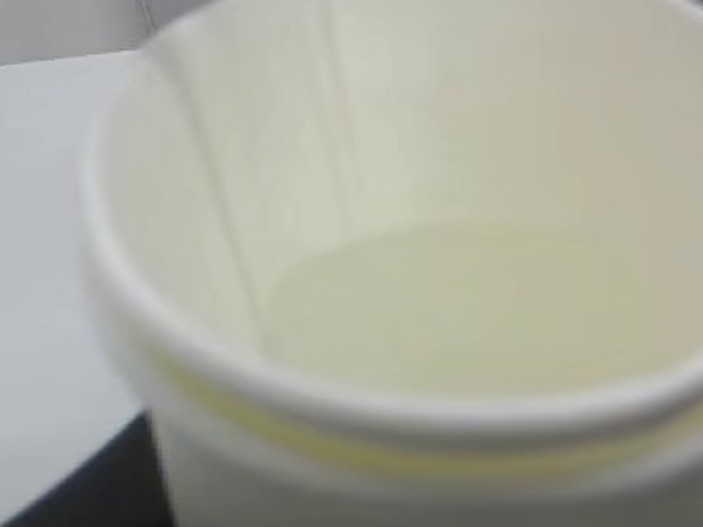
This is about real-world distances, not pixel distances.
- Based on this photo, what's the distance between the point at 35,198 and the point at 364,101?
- approx. 37.2 cm
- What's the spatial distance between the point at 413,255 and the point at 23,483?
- approx. 23.7 cm
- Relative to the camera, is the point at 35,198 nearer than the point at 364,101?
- no
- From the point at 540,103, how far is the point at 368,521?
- approx. 5.8 cm
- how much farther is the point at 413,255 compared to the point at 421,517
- approx. 5.5 cm
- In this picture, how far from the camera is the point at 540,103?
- approx. 11.1 cm
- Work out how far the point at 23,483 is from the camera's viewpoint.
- approx. 32.4 cm
